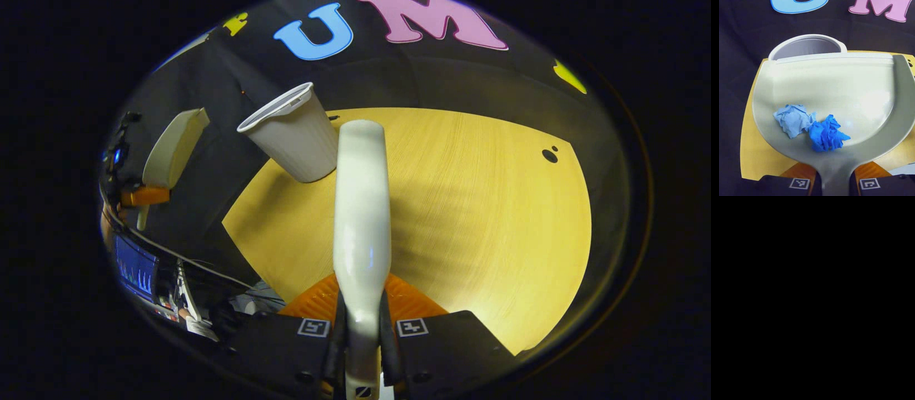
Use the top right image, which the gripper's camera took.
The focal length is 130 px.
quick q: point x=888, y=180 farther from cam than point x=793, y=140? no
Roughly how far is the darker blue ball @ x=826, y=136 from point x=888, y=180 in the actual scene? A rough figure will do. roughly 0.09 metres
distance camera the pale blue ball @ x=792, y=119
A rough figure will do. roughly 0.15 metres
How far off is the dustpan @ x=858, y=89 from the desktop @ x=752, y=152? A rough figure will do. roughly 0.44 metres
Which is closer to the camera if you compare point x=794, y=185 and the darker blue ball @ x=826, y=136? point x=794, y=185
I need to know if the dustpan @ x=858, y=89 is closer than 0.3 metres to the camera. yes
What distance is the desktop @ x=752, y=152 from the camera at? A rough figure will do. roughly 0.38 metres
